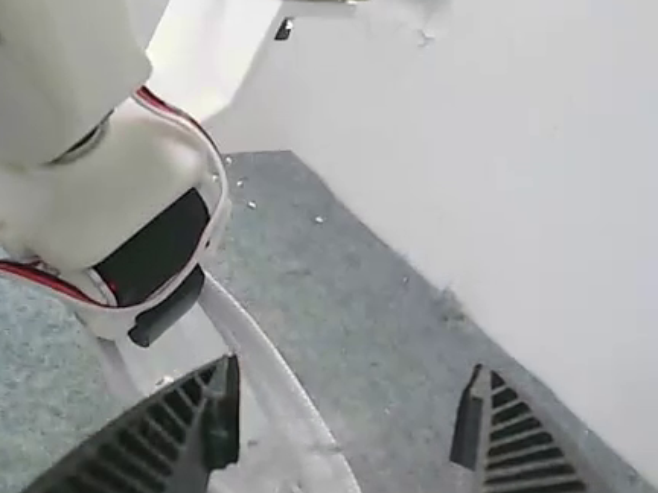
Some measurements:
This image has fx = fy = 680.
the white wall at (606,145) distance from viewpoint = 48.7 centimetres.
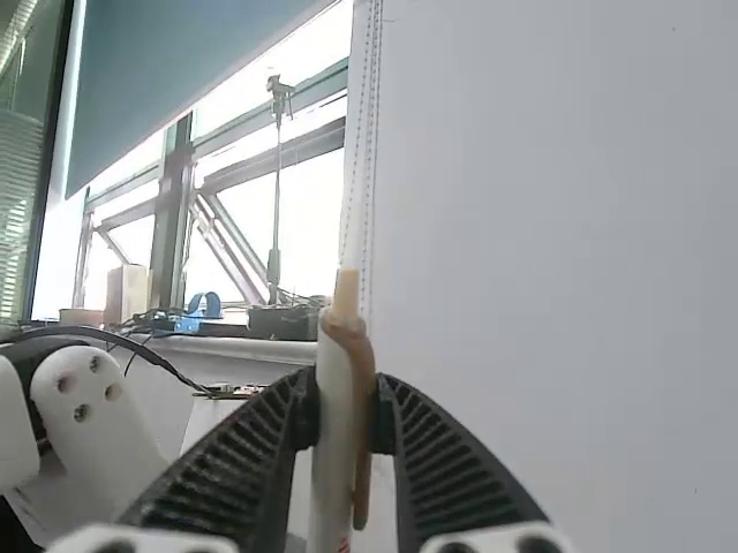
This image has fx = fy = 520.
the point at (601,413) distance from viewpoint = 46.0 centimetres.
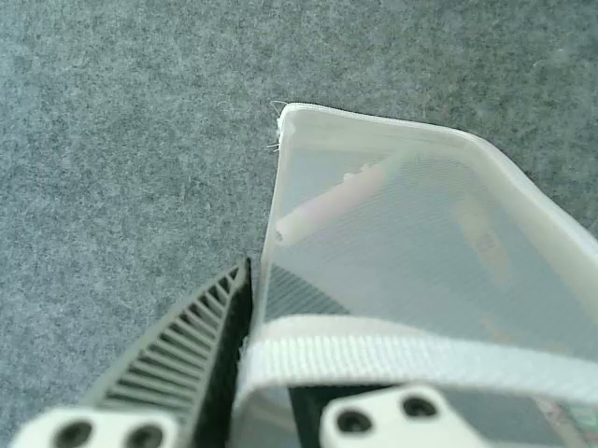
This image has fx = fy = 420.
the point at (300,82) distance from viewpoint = 25.8 centimetres.
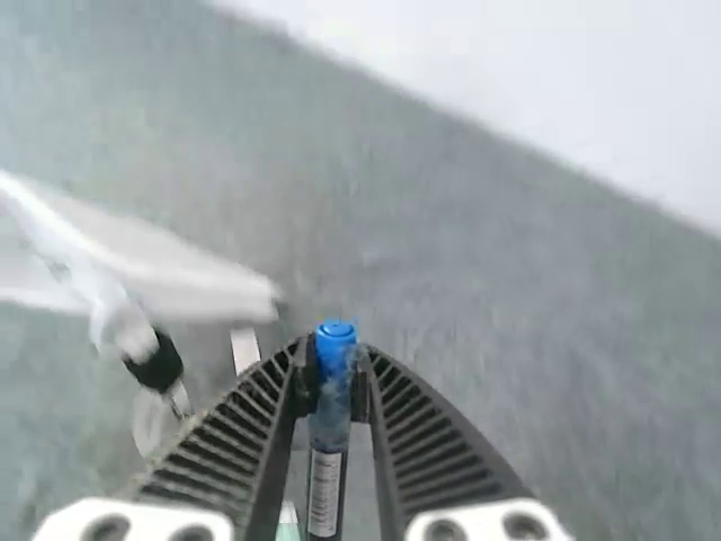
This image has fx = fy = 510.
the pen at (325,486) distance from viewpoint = 13.4 centimetres.
